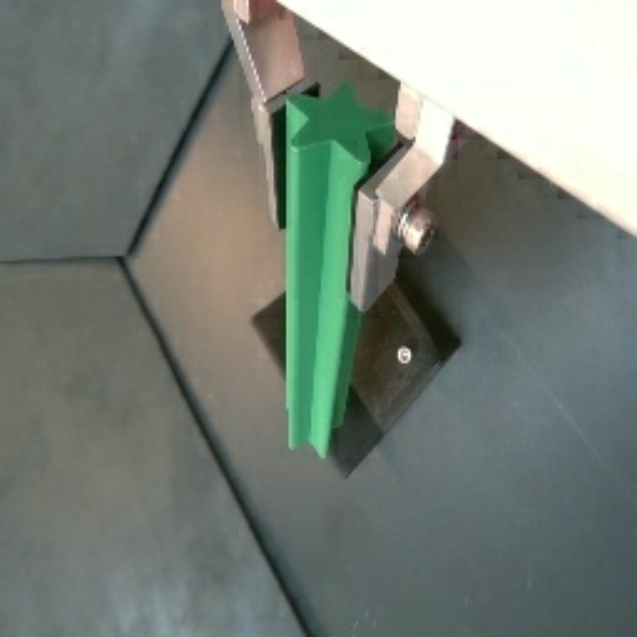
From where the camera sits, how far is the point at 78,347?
405 millimetres

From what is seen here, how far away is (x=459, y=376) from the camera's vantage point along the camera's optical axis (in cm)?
27.7

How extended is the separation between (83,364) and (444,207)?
1.198ft

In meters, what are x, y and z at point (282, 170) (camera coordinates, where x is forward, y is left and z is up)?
(0.140, 0.010, 0.040)

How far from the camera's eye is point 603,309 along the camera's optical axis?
0.235 meters

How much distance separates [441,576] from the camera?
288mm

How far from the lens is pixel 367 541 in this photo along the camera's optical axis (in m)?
0.316

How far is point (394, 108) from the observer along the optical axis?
0.291 metres

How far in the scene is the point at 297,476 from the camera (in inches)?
13.64

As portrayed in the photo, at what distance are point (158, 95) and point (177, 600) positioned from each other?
34.8 cm

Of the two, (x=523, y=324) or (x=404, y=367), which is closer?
(x=523, y=324)

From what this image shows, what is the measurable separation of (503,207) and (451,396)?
104mm

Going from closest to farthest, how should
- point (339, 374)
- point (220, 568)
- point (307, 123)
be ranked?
point (307, 123)
point (339, 374)
point (220, 568)

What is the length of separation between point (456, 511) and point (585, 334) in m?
0.125

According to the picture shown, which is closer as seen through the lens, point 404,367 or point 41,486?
point 404,367

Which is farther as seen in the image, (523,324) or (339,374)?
(523,324)

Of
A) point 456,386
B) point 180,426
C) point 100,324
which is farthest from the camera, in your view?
point 100,324

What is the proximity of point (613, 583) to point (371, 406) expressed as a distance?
16.9 centimetres

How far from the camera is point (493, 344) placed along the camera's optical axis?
0.871 feet

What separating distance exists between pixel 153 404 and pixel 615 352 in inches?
15.07

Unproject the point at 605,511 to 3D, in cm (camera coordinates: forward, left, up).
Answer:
(23.8, -18.2, -9.0)

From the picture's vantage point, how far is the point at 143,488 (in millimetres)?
363

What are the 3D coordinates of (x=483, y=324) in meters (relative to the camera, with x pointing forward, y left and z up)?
(0.268, -0.120, -0.003)
